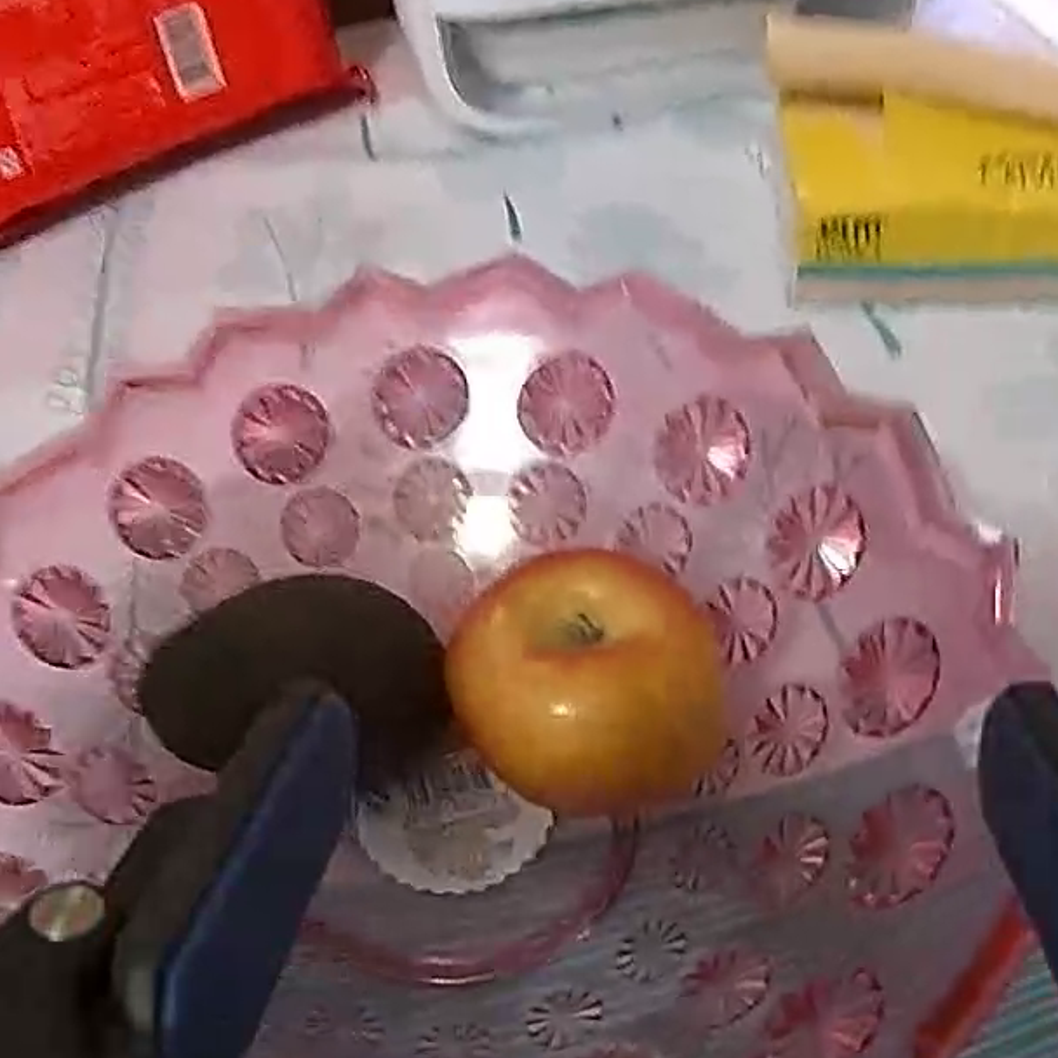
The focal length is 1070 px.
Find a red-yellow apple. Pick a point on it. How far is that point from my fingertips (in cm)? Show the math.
Where the fingertips would meet: at (674, 707), depth ≈ 12.9 cm
Red-yellow apple: at (583, 679), depth ≈ 22.5 cm
Ahead = object depth - fingertip depth = 22.5 - 12.9 = 9.6 cm
Right of the fingertips ≈ -1.9 cm
Down from the fingertips ≈ 2.1 cm
Straight-line distance = sqrt(ahead^2 + right^2 + down^2) = sqrt(9.6^2 + (-1.9)^2 + 2.1^2) = 10.0 cm
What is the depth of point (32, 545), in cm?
25.2
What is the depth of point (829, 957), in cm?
19.7
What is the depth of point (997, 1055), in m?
0.21
